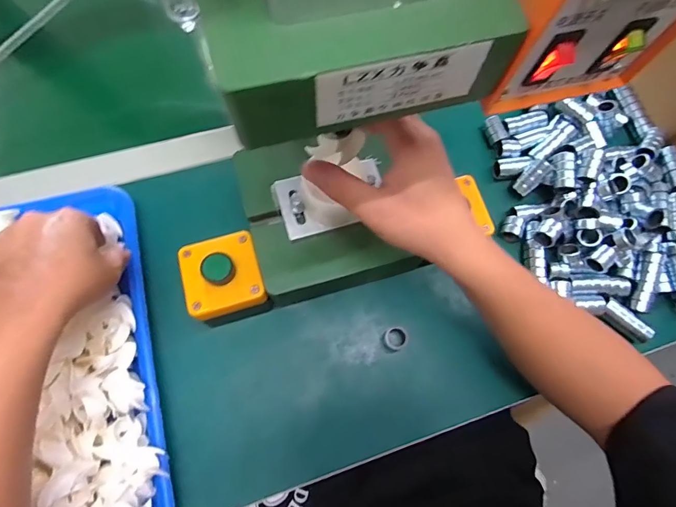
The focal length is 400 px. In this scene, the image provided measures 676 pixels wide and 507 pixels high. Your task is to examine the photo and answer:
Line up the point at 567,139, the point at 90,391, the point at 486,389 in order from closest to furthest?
the point at 90,391
the point at 486,389
the point at 567,139

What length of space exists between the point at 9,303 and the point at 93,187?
209 millimetres

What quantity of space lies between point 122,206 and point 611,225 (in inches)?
20.23

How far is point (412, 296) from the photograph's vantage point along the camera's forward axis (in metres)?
0.413

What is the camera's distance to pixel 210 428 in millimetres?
383

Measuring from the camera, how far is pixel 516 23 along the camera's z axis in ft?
0.488

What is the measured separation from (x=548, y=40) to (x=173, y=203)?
1.382 ft

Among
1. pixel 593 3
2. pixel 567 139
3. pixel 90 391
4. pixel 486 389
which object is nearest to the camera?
pixel 593 3

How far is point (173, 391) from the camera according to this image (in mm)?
389

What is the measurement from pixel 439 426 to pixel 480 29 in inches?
13.74

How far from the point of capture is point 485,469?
52.8 cm

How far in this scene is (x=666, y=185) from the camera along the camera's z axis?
436mm

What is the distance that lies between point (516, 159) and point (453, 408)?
0.948ft

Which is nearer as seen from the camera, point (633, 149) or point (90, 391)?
point (90, 391)

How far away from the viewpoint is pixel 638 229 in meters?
0.414

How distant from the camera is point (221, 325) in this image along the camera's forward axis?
0.397 metres

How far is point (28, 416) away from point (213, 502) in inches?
7.28

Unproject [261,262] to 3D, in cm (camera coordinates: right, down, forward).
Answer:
(-6.9, 0.8, 36.9)

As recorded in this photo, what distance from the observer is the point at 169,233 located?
47.5cm

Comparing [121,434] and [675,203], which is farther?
[675,203]

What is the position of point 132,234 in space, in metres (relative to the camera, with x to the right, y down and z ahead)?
(-0.202, -0.019, 0.404)

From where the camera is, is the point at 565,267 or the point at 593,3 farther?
the point at 565,267

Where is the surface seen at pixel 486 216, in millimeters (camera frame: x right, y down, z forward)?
(147, -37, 392)
